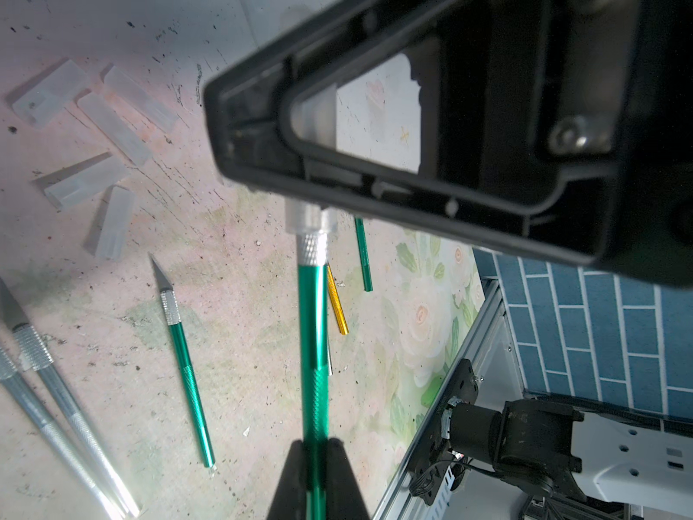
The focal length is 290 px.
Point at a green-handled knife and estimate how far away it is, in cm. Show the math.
Pixel: (167, 295)
Edges: (160, 268), (210, 467)
Span in pixels = sqrt((210 - 160)^2 + (467 - 268)^2) = 205 px
Real span ≈ 12.8 cm
Depth = focal length * real span / span in pixels = 290 * 12.8 / 205 = 18.1 cm
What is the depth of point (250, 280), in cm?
22.5
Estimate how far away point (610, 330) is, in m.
0.504
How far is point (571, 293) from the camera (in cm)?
51.7
